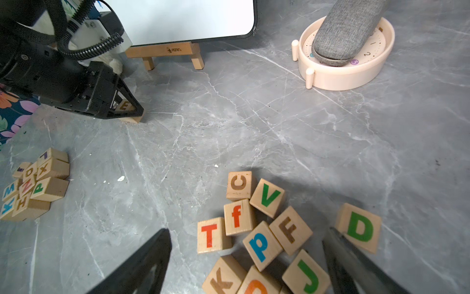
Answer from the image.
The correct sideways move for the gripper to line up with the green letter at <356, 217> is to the right.
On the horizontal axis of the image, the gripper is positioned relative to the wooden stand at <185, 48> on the right.
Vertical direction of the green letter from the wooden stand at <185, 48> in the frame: down
